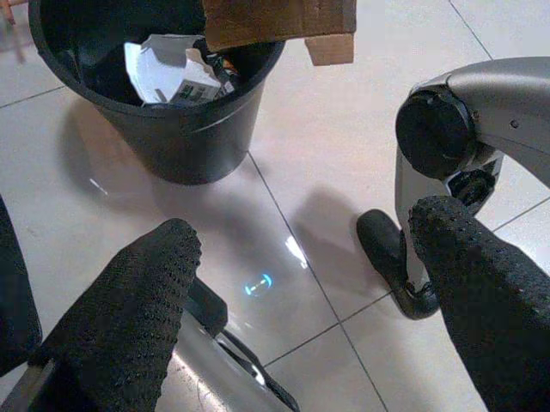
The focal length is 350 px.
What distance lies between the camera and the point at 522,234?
0.62m

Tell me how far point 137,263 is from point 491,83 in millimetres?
262

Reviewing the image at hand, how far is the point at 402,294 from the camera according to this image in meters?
0.57

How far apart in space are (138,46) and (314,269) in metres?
0.43

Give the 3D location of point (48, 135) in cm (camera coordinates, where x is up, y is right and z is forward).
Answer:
(12.2, -38.5, 59.0)

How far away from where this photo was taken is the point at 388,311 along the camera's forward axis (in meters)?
0.58

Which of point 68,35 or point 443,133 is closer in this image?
point 443,133

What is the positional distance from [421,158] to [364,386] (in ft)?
1.33

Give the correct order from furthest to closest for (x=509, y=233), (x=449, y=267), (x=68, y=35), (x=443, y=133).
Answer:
1. (x=509, y=233)
2. (x=68, y=35)
3. (x=443, y=133)
4. (x=449, y=267)

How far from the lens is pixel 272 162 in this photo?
2.077ft

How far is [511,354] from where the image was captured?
0.209ft

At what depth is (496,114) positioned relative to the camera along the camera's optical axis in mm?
242

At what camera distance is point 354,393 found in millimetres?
544

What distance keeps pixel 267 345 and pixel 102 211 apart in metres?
0.34

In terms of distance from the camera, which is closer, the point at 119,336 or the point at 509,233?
the point at 119,336

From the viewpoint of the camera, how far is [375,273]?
0.60 metres

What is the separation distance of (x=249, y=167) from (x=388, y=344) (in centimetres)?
38.0

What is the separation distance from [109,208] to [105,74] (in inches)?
8.76

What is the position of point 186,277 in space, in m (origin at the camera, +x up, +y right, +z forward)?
(-0.019, -0.024, 0.093)

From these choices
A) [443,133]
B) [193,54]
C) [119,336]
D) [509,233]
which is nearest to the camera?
[119,336]

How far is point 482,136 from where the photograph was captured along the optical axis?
0.857 ft

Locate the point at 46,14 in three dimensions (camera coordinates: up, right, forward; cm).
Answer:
(18.7, -22.1, 33.7)
